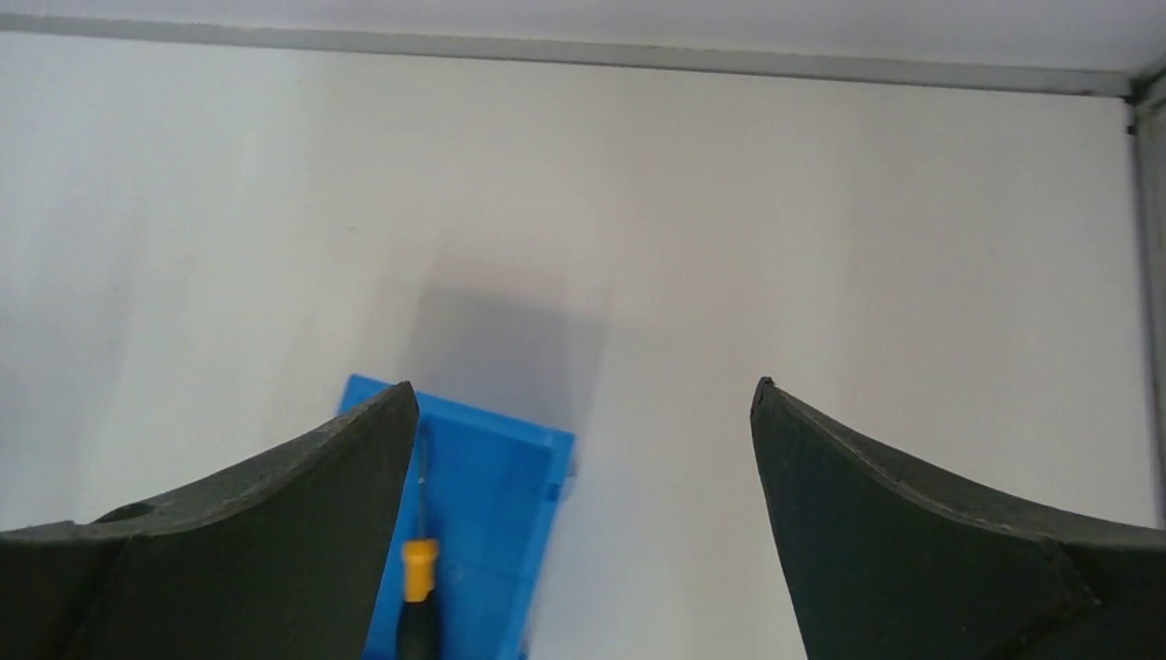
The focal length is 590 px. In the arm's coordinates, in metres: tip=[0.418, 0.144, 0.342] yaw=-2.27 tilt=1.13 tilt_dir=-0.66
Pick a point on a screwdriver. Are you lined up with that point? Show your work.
Screwdriver: pixel (418, 624)
Going straight down, the gripper lands at: (617, 445)
Gap right in the picture: about -0.144 m
Gap up in the picture: about -0.129 m
Picture right, in the arm's axes = (cos(yaw), sin(yaw)) = (cos(-2.27), sin(-2.27)) = (-0.644, -0.765)
Picture up, in the arm's axes = (-sin(yaw), cos(yaw)) = (0.765, -0.644)
Move = gap right * picture right + gap up * picture up = -0.144 * (-0.644, -0.765) + (-0.129) * (0.765, -0.644) = (-0.006, 0.193) m
New position = tip + move = (0.418, 0.144) + (-0.006, 0.193) = (0.412, 0.337) m
Distance to move = sqrt((-0.006)^2 + 0.193^2) = 0.193 m
Lined up (within 0.02 m)? 0.193 >= 0.02, so no
